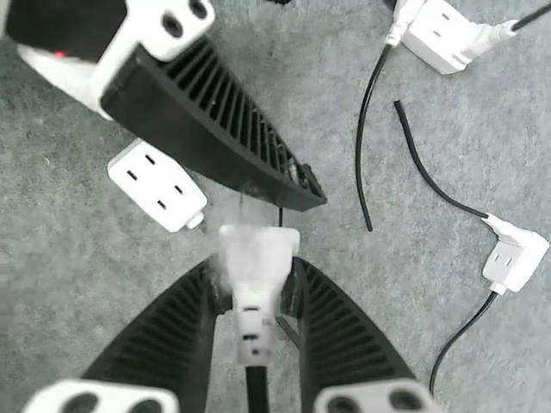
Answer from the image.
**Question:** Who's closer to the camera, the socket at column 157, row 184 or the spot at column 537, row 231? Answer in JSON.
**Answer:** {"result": "socket at column 157, row 184"}

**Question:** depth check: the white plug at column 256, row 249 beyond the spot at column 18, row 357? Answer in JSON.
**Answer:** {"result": false}

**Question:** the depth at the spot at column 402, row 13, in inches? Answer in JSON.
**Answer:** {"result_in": 9.2}

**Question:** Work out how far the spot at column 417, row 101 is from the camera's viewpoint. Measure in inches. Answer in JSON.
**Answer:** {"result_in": 10.9}

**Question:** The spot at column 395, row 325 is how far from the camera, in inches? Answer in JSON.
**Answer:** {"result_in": 12.3}

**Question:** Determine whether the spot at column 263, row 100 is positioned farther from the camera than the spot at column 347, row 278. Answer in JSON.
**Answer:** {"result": false}

